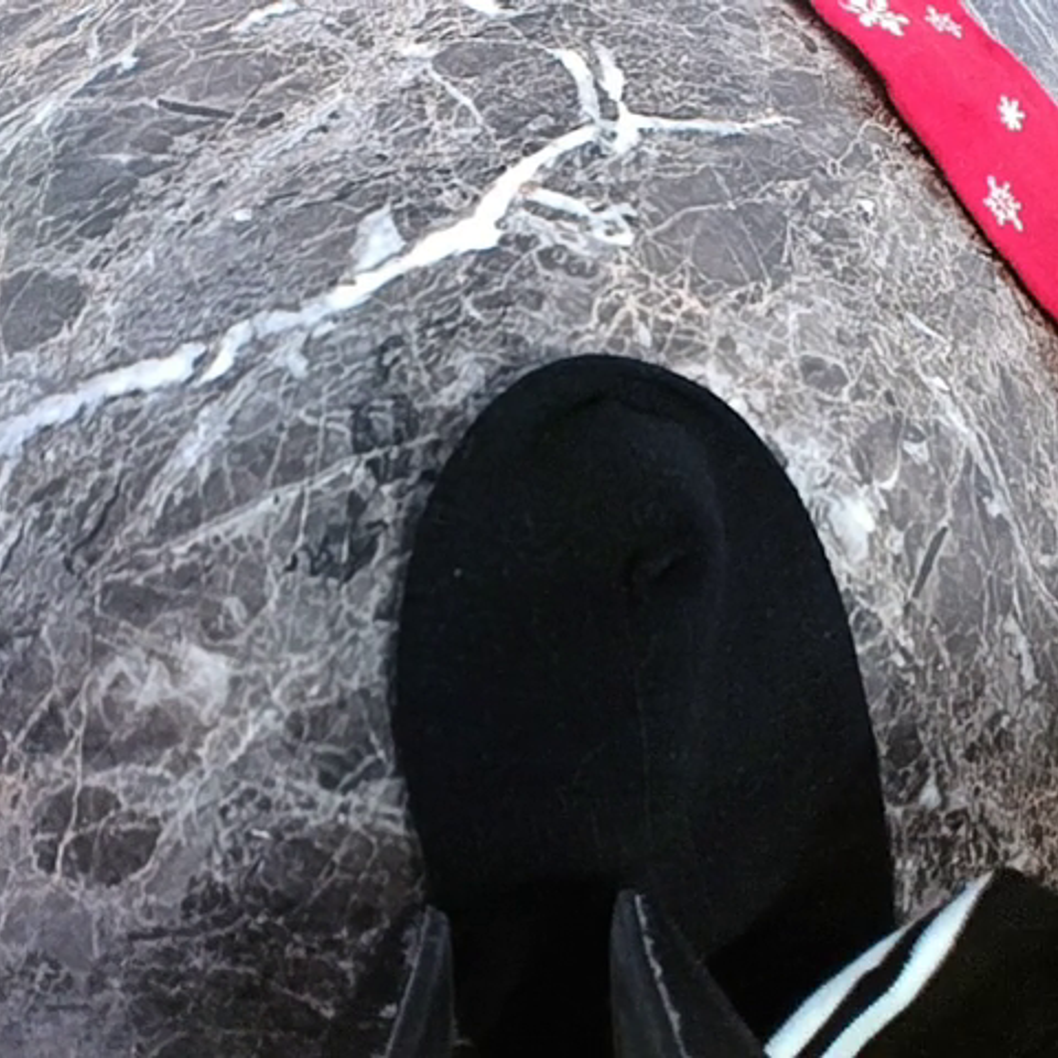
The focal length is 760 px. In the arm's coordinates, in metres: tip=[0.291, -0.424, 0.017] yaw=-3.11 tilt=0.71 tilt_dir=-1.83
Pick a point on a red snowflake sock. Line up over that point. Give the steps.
Red snowflake sock: at (1026, 170)
Spot straight below the gripper: (519, 919)
Error right in the image ≈ 0.142 m
Error up in the image ≈ 0.161 m
Image right, in the arm's axes = (cos(yaw), sin(yaw)) = (cos(-3.11), sin(-3.11)) = (-1.000, -0.032)
Image up, in the arm's axes = (-sin(yaw), cos(yaw)) = (0.032, -1.000)
Move = error right × image right + error up × image up = 0.142 × (-1.000, -0.032) + 0.161 × (0.032, -1.000) = (-0.137, -0.166) m
New position = tip + move = (0.291, -0.424) + (-0.137, -0.166) = (0.154, -0.590) m
Length of the move = √((-0.137)² + (-0.166)²) = 0.215 m
Lined up before the move (within 0.02 m)? 0.215 ≥ 0.02, so no
